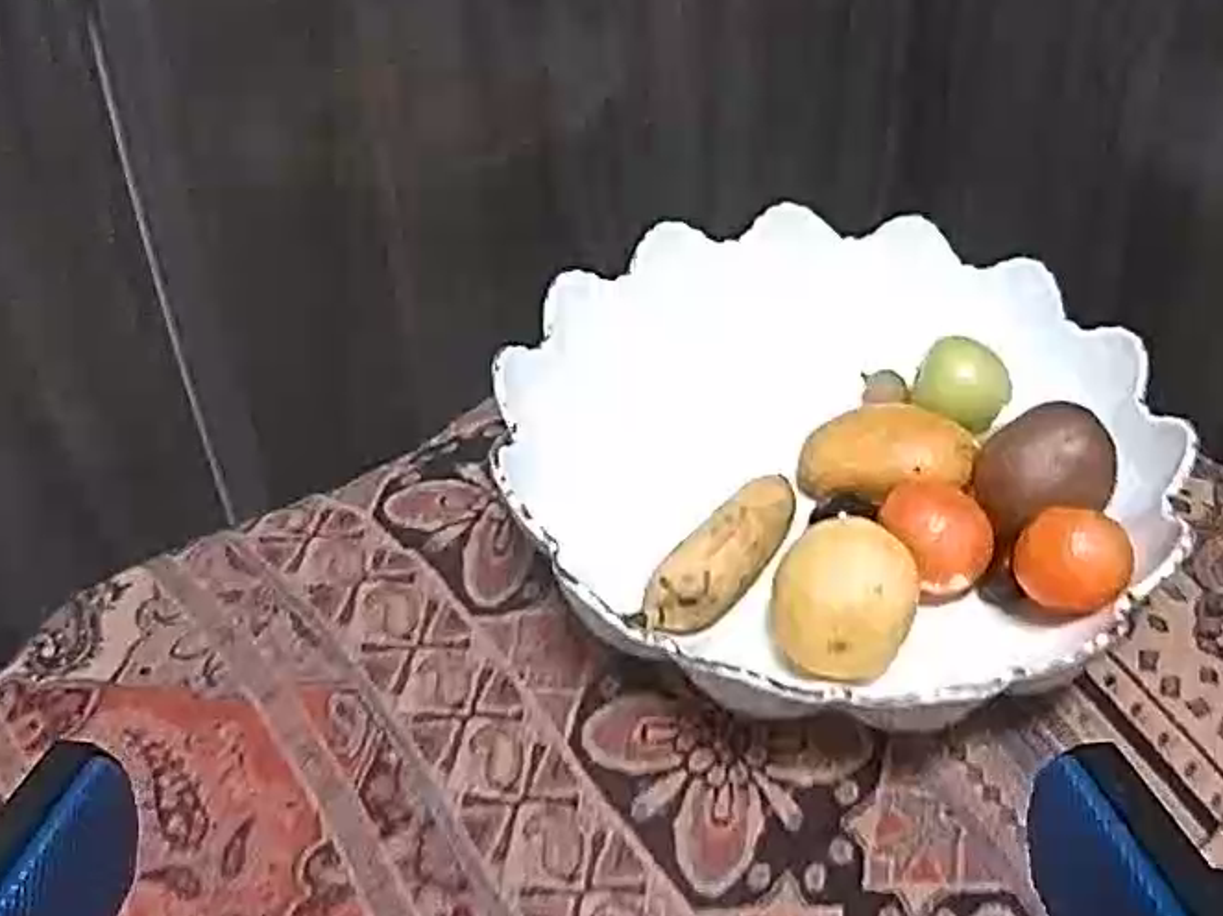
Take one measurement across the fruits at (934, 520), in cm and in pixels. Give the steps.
Real size ≈ 4.9 cm
Endpoints: (910, 478), (972, 588)
Size in the image = √((972 − 910)² + (588 − 478)²) = 126 px
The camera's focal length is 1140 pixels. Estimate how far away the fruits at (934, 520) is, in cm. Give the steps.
Depth = focal length × real size ÷ size in the image = 1140 × 4.9 ÷ 126 = 44.3 cm
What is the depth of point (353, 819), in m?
0.380
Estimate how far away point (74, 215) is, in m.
0.432
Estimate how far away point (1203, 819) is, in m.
0.358
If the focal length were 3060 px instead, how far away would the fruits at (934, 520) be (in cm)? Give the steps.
Depth = focal length × real size ÷ size in the image = 3060 × 4.9 ÷ 126 = 119.0 cm
